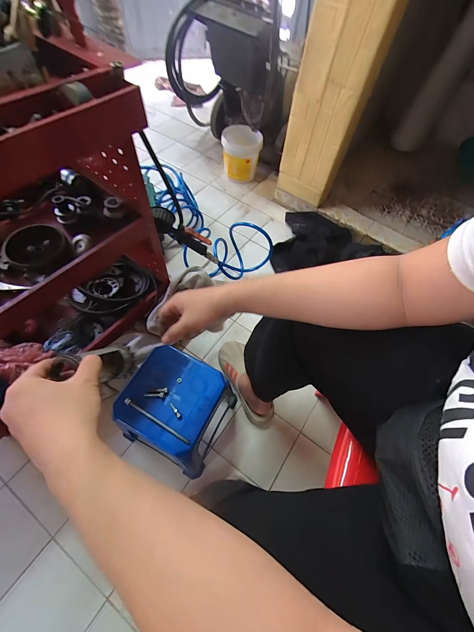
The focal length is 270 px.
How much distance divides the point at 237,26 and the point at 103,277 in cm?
108.9

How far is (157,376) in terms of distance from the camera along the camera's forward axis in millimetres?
657

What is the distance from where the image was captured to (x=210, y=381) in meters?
0.664

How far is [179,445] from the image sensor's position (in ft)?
1.924

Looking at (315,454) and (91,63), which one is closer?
(91,63)

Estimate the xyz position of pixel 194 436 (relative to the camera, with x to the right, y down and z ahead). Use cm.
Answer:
(-9.6, 27.2, 60.2)

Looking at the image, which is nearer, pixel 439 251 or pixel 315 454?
pixel 439 251

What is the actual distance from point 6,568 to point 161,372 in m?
0.643

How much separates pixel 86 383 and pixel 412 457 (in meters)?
0.344

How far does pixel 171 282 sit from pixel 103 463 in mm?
770

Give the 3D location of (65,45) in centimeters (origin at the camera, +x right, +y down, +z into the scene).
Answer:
(-31.0, -48.9, 49.3)

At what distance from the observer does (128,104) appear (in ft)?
1.486

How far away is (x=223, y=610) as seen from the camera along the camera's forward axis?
18.2 centimetres

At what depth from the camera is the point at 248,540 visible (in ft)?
0.778

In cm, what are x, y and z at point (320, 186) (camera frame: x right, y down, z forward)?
(39.9, -61.6, 129.2)

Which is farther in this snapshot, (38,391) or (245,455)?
(245,455)

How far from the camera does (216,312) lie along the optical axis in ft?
1.383

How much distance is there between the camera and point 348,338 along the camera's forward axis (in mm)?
446

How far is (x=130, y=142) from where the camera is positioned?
54.4cm

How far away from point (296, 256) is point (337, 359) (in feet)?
2.612

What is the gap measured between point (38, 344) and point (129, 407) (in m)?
0.436

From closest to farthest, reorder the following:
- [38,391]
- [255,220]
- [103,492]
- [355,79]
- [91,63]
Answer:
[103,492] → [38,391] → [91,63] → [355,79] → [255,220]

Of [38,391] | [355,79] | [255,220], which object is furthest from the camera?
[255,220]
